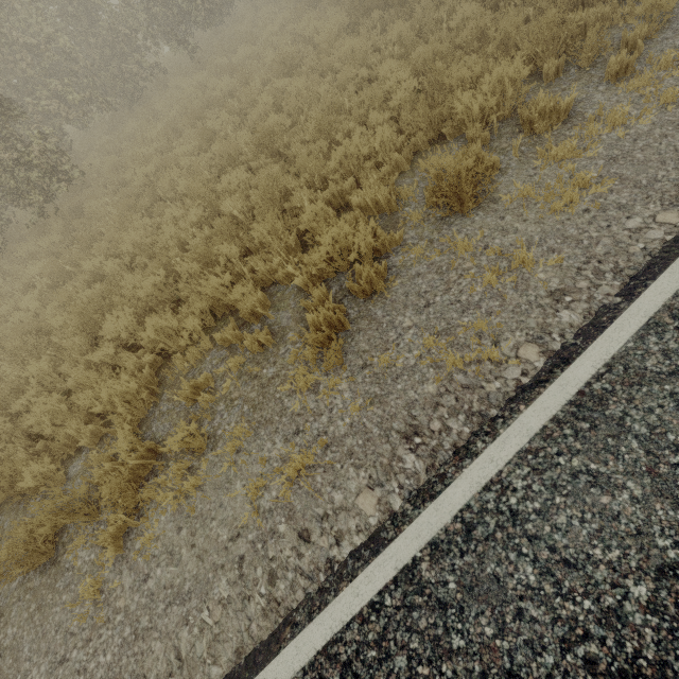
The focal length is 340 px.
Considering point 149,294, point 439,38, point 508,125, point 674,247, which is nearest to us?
point 674,247

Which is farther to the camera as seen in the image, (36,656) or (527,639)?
(36,656)

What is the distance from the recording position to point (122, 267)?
6801 millimetres

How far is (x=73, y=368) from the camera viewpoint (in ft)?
17.7

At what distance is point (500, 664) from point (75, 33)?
20.1 metres

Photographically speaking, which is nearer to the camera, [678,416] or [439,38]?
[678,416]

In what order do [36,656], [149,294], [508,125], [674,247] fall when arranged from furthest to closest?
[149,294], [508,125], [36,656], [674,247]

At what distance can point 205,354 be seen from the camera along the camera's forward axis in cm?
463

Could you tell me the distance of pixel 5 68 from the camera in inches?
407

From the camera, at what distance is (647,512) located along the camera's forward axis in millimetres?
2131

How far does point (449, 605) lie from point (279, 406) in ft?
7.67

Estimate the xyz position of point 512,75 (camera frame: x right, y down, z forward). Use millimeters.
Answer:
(2417, -3674, 4730)

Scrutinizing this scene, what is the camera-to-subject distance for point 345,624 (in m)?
2.43

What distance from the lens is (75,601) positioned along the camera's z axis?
3.48 metres

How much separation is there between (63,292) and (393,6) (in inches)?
429

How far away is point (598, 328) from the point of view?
2910 millimetres

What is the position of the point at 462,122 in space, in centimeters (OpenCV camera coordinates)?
(190, -337, 527)

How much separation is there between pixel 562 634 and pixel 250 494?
2527 millimetres

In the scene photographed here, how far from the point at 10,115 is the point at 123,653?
10.9 meters

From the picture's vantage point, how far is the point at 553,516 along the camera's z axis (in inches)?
90.8

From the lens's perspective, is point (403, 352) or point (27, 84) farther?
point (27, 84)

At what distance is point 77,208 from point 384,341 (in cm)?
1159

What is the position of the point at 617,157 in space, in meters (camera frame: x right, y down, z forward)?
(3.24, -2.12, 3.96)
